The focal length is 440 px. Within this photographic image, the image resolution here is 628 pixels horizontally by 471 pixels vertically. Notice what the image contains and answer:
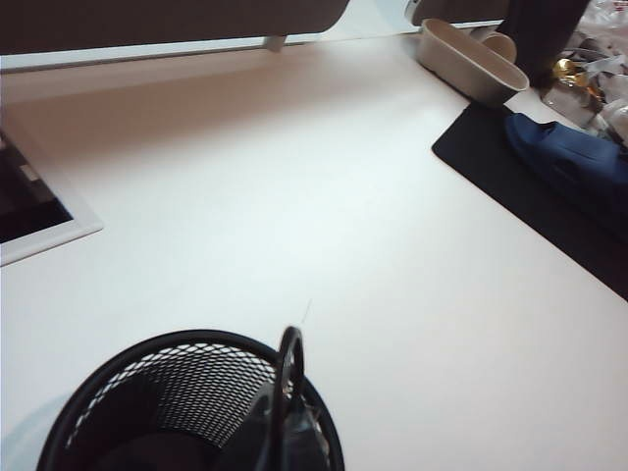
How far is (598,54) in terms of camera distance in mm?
971

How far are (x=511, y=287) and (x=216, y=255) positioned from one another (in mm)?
285

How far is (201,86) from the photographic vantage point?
1.398ft

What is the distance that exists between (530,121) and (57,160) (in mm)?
614

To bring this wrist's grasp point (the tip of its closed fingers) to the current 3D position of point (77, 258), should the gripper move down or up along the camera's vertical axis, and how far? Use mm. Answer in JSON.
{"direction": "up", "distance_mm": 25}

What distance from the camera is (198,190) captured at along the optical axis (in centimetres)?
33.9

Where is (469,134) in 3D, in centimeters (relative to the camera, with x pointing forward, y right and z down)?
(61.3, 20.2, -14.0)

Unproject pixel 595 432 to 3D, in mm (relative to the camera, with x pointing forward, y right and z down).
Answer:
(351, 215, 154)

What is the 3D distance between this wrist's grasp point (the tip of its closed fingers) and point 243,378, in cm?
8.4

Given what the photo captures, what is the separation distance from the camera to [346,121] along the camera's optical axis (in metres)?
0.501

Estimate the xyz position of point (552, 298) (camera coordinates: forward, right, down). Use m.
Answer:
(0.448, 0.231, 0.062)

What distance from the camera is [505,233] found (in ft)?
1.613

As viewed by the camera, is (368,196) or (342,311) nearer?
(342,311)

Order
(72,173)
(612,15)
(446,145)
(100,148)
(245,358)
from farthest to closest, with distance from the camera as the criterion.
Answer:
(612,15), (446,145), (100,148), (72,173), (245,358)

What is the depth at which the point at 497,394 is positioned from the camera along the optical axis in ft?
1.095

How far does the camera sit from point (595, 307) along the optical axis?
47.0cm

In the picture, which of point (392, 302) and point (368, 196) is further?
point (368, 196)

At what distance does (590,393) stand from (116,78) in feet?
1.583

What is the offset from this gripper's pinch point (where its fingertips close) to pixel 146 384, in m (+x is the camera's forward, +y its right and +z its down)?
(0.070, -0.056, 0.017)

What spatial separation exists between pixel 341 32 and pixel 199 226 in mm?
465

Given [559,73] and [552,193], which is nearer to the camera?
[552,193]

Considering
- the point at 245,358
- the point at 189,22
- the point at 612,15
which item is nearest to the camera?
the point at 245,358

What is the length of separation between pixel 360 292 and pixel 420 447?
0.113 meters

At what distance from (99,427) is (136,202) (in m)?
0.178

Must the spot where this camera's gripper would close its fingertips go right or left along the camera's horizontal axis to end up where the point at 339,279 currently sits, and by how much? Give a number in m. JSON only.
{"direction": "right", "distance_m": 0.022}

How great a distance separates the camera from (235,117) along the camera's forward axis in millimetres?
418

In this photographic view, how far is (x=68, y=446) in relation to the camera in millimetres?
124
